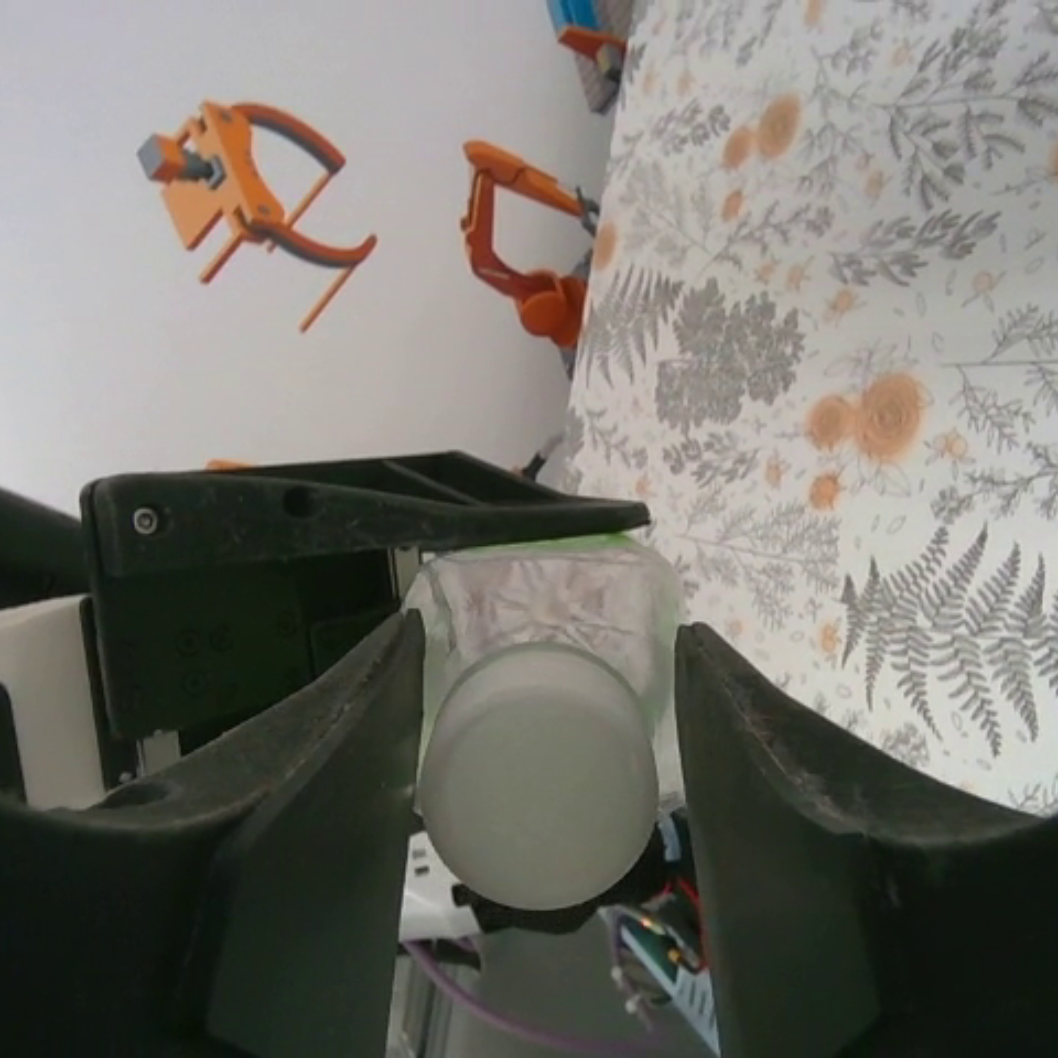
Q1. From the camera, how far is the round whitish bottle cap?
A1. 11.3 cm from the camera.

Q2. How wide is the round whitish bottle cap where the fingers would close on it?
A2. I'd say 3.1 cm.

